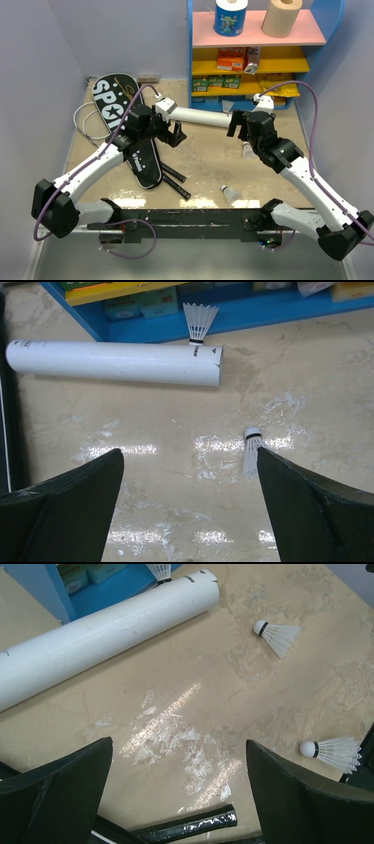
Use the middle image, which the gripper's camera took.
**Question:** How wide does the tube seen at (117,362) measure? Round it.
**Answer:** 6 cm

